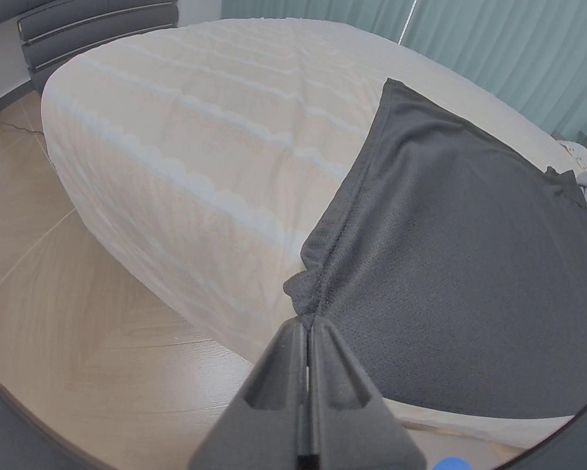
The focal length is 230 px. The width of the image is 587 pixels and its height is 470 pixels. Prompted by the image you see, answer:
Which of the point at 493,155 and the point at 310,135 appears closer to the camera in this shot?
the point at 310,135

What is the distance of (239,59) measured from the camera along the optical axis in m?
0.277

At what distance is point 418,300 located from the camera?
0.134 m

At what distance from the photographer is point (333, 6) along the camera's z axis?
1102mm

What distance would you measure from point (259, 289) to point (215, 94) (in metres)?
0.202

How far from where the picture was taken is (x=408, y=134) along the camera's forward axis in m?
0.218

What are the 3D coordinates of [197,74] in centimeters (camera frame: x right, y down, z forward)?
(-12.4, -19.7, 22.9)

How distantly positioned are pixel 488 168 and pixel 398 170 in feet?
0.592

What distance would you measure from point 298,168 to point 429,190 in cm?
12.2

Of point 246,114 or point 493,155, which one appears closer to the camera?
point 246,114

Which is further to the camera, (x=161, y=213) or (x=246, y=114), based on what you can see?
(x=246, y=114)

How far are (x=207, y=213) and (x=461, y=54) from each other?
177.4 cm

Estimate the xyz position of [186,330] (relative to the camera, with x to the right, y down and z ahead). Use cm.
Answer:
(-23.2, 21.1, 45.8)

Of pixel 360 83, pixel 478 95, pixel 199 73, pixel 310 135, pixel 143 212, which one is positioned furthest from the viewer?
pixel 478 95

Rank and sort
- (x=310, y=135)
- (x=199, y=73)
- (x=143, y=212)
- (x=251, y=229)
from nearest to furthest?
(x=251, y=229) < (x=143, y=212) < (x=310, y=135) < (x=199, y=73)

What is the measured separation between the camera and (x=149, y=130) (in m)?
0.165

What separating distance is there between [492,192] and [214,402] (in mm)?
581

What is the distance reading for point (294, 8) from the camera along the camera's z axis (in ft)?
4.060

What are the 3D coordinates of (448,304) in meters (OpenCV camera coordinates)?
(0.105, 0.051, 0.134)

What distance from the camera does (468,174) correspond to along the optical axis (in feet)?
0.702

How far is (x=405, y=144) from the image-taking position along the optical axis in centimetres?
21.0

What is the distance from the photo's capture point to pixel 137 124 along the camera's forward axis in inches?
6.57

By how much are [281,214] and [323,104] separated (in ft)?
0.554
